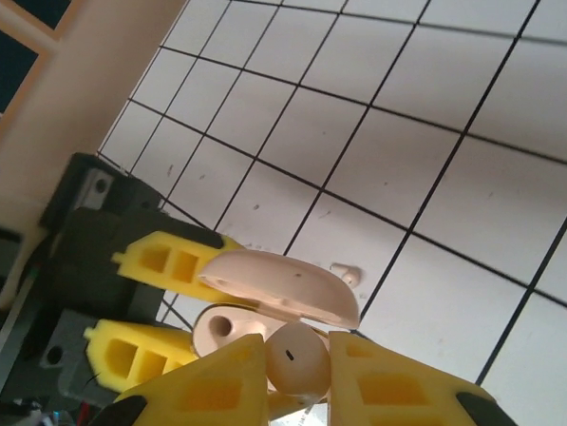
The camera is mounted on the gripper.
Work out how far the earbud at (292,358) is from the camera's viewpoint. Approximately 8.2 cm
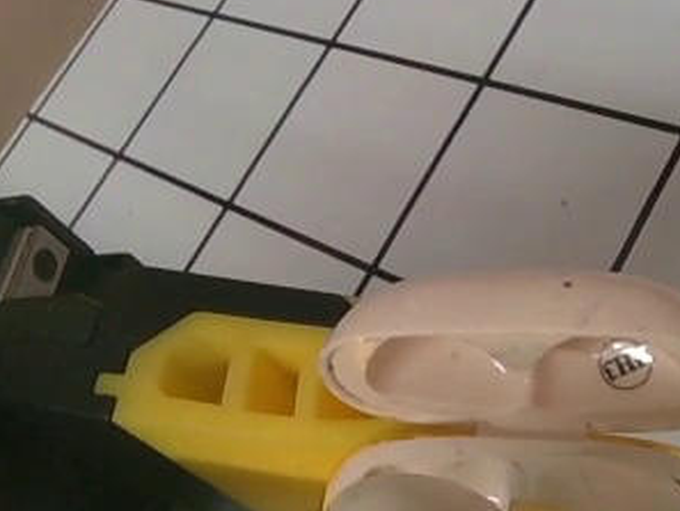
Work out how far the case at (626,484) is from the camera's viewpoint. Approximately 10.3 cm
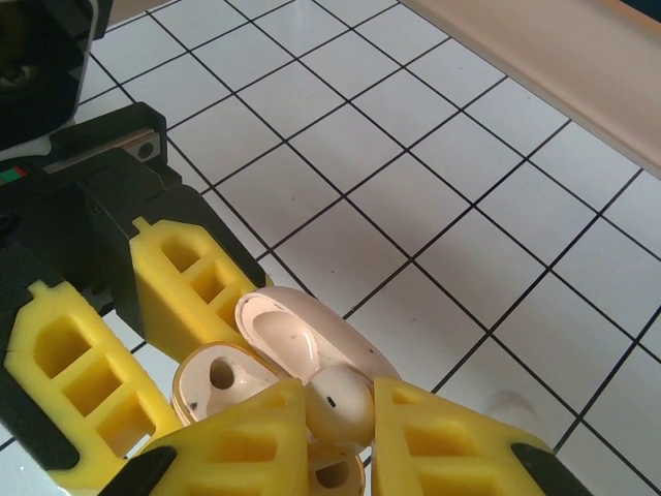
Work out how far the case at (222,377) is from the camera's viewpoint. Approximately 10.3 cm
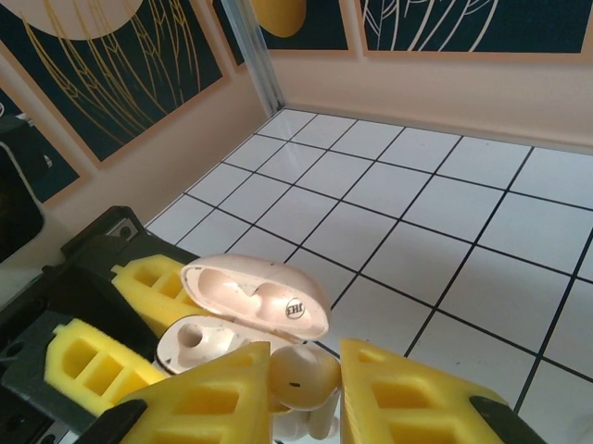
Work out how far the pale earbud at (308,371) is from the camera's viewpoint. Approximately 8.3 cm
